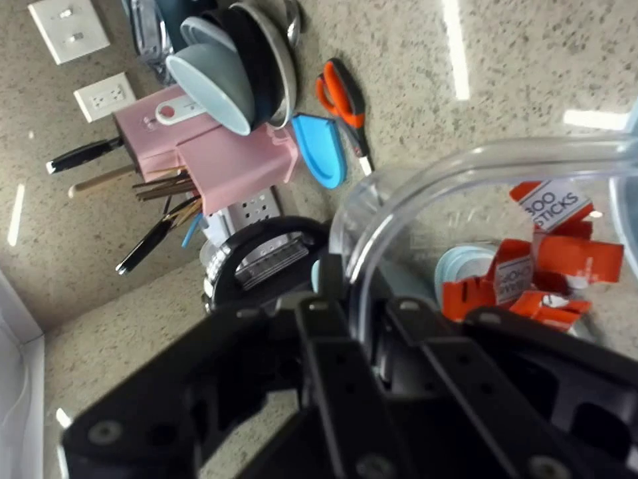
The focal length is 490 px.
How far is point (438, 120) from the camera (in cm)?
43.3
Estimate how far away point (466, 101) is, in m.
0.391
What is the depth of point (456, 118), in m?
0.411
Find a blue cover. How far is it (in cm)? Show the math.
Location: (317, 135)
Edge pixels: (311, 116), (332, 188)
Size in pixels = sqrt((332 - 311)^2 + (188 - 116)^2) = 75 px
Physical size ≈ 10.0 cm
Distance from the camera = focal length * physical size / size in pixels = 490 * 10.0 / 75 = 65.3 cm
